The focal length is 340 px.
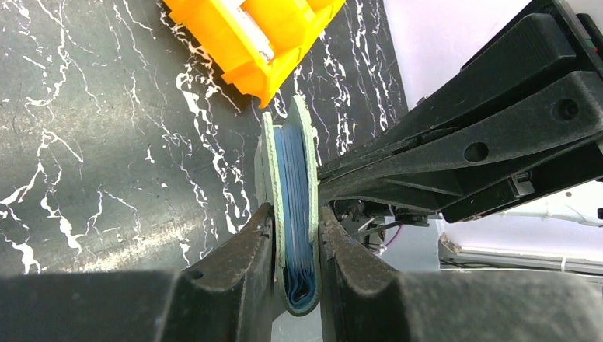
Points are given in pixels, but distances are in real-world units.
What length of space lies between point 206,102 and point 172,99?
4.2 centimetres

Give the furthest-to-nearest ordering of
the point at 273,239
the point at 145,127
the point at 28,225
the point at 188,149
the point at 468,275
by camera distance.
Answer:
the point at 188,149 → the point at 145,127 → the point at 28,225 → the point at 273,239 → the point at 468,275

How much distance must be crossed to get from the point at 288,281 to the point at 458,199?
0.360 feet

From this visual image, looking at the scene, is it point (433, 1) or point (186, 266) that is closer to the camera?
point (186, 266)

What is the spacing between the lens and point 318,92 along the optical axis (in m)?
0.561

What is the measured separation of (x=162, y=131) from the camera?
0.372 meters

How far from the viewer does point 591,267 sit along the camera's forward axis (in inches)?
25.38

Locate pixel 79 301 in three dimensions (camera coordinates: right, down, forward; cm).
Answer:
(-2.1, 1.2, 3.2)

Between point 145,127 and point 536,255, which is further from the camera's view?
point 536,255

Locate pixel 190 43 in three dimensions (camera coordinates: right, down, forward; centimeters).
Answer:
(-13.4, -15.4, 40.4)

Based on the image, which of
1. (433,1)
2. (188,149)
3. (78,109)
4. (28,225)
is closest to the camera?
(28,225)

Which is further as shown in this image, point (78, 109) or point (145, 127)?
point (145, 127)

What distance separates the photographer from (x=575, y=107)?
117 mm

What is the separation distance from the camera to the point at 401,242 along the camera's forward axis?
27.57 inches

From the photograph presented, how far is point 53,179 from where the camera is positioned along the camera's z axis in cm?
29.8

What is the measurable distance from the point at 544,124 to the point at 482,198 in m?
0.058

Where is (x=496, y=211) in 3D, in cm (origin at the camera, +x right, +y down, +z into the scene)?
(10.1, 2.1, 17.4)

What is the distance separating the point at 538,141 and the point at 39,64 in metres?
0.378

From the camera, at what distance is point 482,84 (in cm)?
13.6

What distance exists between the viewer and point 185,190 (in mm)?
385

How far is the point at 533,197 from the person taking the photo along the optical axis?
6.21 inches

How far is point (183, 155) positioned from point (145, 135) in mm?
46
